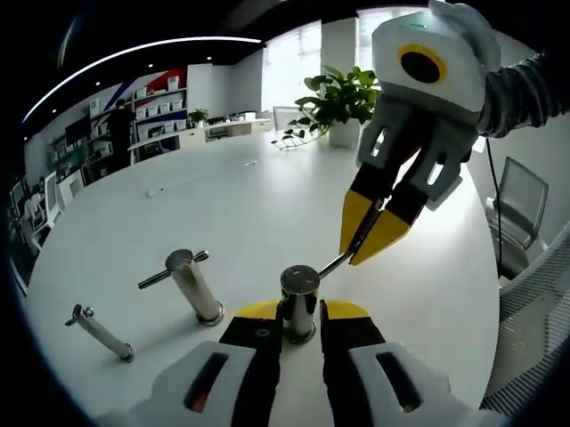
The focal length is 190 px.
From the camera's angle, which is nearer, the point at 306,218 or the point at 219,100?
the point at 306,218

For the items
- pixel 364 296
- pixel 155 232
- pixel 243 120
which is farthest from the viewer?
pixel 243 120

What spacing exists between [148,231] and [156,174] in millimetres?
348

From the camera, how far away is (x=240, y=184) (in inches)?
14.07

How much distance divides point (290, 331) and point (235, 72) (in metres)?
6.011

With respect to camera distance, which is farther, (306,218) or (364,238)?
(306,218)

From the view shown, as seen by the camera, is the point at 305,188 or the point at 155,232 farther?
the point at 305,188

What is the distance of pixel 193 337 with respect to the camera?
10.8 cm

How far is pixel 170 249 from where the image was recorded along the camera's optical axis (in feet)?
0.626

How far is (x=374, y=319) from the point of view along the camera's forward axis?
0.423ft

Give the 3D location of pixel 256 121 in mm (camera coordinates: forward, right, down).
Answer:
(2921, -699, -1663)

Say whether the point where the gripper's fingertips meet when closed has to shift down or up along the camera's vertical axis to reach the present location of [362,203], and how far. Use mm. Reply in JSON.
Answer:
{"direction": "up", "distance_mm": 68}

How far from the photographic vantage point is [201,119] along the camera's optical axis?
2.548 metres

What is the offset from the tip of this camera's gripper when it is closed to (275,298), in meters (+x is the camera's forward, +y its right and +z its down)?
(0.034, -0.022, 0.010)

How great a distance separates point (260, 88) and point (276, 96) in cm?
66.6

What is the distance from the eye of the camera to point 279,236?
0.223m

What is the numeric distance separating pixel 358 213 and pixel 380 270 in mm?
90

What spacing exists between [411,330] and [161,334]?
0.207 meters

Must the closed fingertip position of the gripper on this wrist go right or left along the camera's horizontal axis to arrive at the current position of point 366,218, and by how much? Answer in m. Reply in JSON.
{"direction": "right", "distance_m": 0.043}

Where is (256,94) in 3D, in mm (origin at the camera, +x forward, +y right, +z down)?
(3740, -962, -2924)

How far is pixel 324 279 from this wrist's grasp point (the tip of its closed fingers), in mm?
57

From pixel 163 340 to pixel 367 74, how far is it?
852 millimetres

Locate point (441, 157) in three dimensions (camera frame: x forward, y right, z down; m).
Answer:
(0.092, 0.094, -0.039)

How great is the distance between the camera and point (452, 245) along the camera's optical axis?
0.675 ft

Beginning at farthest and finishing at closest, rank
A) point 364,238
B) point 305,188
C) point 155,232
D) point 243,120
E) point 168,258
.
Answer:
point 243,120, point 305,188, point 155,232, point 364,238, point 168,258

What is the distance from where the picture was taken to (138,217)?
247 millimetres

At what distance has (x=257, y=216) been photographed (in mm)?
258
